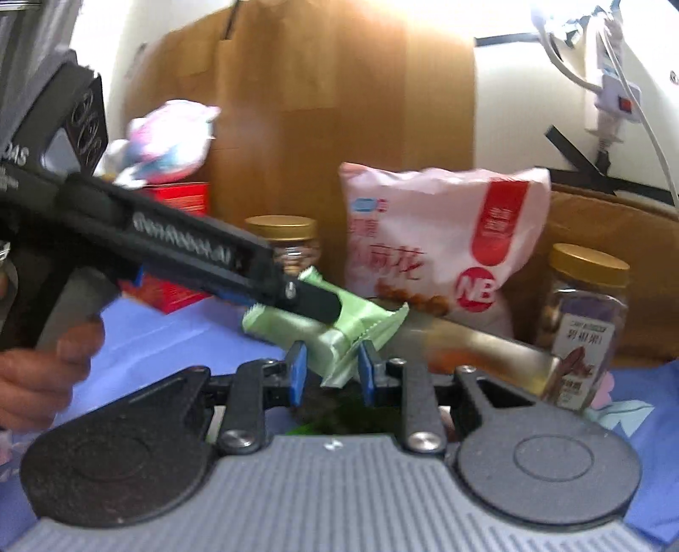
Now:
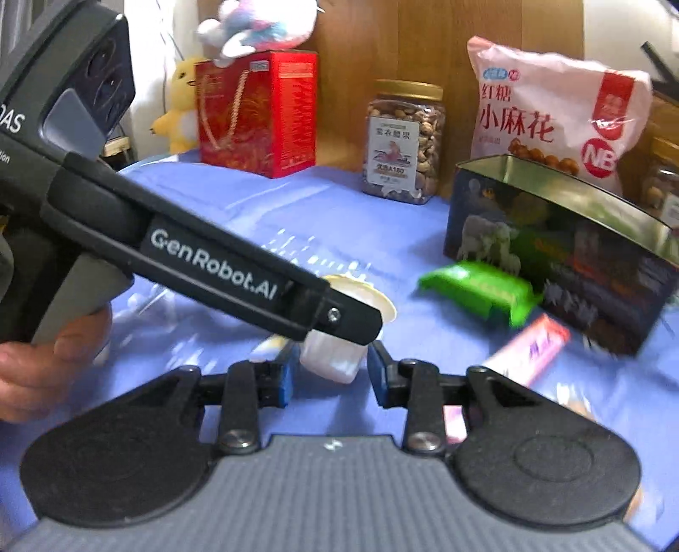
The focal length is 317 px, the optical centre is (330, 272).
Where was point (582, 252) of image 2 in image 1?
hidden
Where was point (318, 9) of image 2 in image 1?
[213, 133]
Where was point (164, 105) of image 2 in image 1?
hidden
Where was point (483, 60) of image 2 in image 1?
[353, 189]
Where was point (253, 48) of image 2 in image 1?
[143, 181]
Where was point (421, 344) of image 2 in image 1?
hidden
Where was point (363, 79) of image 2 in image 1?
[249, 210]
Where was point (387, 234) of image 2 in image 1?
hidden
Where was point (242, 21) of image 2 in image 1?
[134, 153]
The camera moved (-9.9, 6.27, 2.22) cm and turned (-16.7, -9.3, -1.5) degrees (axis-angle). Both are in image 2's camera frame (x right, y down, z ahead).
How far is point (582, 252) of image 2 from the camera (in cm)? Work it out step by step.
In image 1: hidden, so can't triangulate
Depth by eye ~ 16.6 cm
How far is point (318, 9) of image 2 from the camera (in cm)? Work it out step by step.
In image 1: (213, 133)
Lens distortion: too large to triangulate
Depth by eye ~ 39.3 cm
